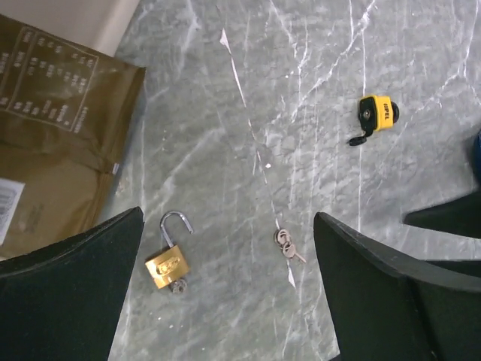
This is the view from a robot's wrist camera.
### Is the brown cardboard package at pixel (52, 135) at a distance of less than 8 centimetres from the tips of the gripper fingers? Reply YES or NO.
NO.

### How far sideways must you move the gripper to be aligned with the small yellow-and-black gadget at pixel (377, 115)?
Right by 19 centimetres.

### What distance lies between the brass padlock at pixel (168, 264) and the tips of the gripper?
18 centimetres.

